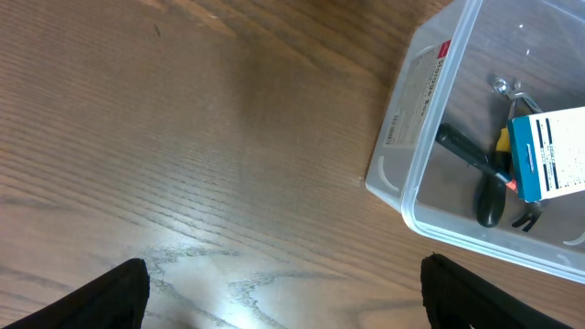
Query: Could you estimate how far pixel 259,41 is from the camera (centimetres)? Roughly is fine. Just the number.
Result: 26
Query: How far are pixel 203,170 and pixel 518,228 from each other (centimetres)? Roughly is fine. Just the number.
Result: 34
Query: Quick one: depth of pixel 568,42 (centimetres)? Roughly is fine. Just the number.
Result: 31
